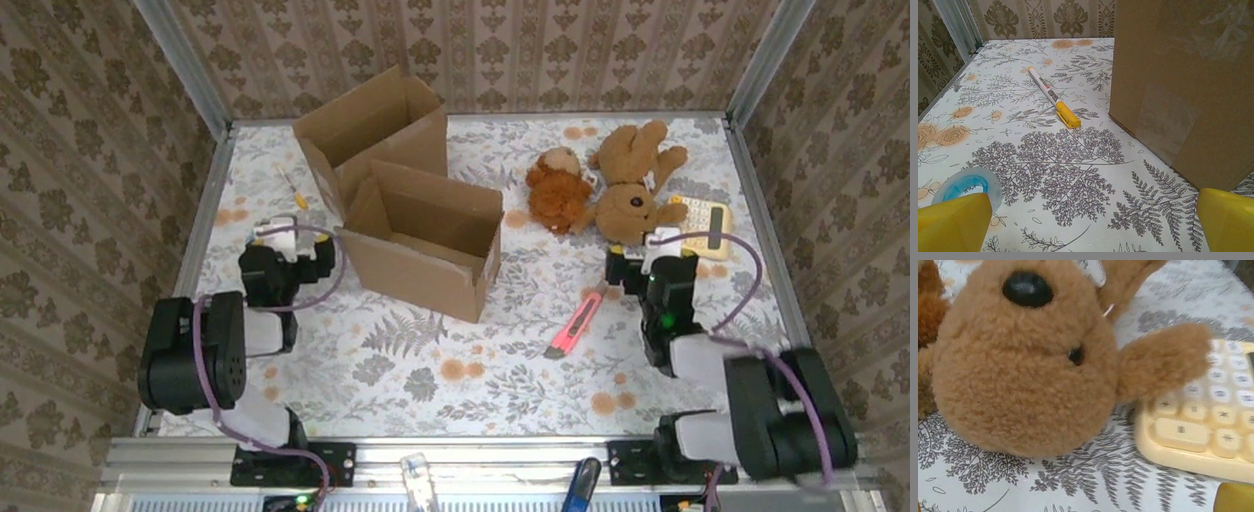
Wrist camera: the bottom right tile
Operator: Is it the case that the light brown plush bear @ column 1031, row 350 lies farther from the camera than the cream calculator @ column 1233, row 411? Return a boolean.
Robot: False
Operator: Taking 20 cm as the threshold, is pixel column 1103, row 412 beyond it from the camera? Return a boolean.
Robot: False
